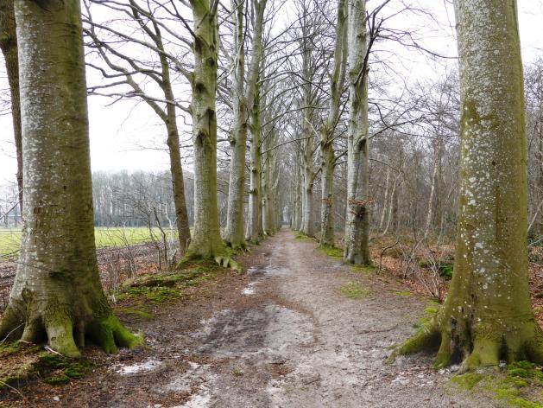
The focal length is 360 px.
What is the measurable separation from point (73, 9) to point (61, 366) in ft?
12.2

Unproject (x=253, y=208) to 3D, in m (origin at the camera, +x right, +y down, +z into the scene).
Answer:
(-0.91, 0.24, 17.91)

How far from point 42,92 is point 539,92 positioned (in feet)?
44.8

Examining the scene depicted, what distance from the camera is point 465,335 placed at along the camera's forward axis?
10.6 ft

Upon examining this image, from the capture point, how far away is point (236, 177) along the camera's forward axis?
42.2 ft

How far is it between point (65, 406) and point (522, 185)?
166 inches

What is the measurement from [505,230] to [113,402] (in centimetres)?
362

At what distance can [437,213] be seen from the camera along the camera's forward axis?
73.6 feet

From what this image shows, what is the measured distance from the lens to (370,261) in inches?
396

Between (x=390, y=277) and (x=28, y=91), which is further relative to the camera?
(x=390, y=277)

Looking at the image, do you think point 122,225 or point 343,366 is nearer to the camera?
point 343,366

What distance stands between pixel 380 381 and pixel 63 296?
10.6 feet

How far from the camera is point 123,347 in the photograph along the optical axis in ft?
12.9

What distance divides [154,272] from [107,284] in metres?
2.43

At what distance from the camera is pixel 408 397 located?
9.88ft

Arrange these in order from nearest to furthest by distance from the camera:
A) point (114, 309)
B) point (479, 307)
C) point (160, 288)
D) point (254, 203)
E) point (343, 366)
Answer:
1. point (479, 307)
2. point (343, 366)
3. point (114, 309)
4. point (160, 288)
5. point (254, 203)

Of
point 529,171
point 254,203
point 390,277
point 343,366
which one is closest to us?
point 343,366

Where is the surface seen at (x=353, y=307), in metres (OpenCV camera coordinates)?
(1.33, 1.68, 5.80)

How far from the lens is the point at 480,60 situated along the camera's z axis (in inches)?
128

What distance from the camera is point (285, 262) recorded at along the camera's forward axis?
11825 millimetres

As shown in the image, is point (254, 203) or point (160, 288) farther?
point (254, 203)

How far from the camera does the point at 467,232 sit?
10.7ft

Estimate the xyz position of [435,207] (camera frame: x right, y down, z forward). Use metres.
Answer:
(10.21, 0.24, 22.17)
